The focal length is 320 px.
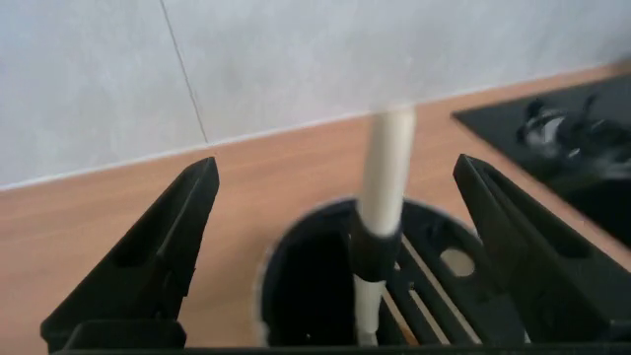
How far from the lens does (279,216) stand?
0.49 metres

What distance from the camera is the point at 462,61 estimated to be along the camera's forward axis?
74.5cm

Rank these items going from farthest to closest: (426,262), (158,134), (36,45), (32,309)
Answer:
(158,134) → (36,45) → (32,309) → (426,262)

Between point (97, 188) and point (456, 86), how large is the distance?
80.9 centimetres

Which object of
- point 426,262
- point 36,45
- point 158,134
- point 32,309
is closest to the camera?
point 426,262

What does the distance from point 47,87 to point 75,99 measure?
0.04 meters

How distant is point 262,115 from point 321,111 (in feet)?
0.43

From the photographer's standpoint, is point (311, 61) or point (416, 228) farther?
point (311, 61)

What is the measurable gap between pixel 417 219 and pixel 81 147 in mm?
631

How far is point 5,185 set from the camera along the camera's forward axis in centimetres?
55.6

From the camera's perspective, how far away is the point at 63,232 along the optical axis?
1.539ft

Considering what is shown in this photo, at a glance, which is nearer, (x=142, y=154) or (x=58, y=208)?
(x=58, y=208)

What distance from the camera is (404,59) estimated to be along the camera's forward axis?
0.69 m

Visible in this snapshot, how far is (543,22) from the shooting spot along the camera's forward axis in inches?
29.25

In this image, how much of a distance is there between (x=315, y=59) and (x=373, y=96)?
16.9 centimetres

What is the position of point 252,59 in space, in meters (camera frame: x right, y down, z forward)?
(-0.113, -0.224, 0.588)

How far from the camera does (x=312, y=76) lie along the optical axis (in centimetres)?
64.6

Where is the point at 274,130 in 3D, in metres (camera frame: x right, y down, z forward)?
(-0.086, -0.109, 0.692)

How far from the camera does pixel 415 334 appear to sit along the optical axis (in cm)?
16.1

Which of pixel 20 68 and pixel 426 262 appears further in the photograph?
pixel 20 68

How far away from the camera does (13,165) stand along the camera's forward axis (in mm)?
570

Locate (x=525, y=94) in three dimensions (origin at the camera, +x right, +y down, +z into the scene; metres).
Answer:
(0.518, -0.214, 0.775)

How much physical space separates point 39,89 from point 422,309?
646 mm
